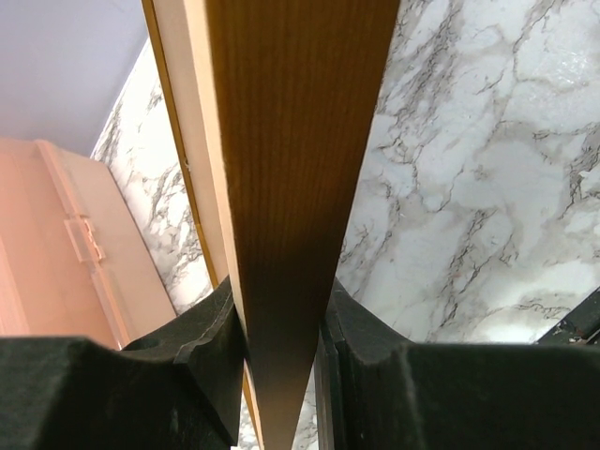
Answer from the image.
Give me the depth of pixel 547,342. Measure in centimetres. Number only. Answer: 33.4
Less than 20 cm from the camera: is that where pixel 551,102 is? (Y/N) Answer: N
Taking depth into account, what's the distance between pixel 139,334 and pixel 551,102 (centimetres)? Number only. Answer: 53.3
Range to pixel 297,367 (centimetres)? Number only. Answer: 12.1
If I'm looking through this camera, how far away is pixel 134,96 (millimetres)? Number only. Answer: 643
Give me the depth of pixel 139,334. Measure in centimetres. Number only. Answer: 47.8
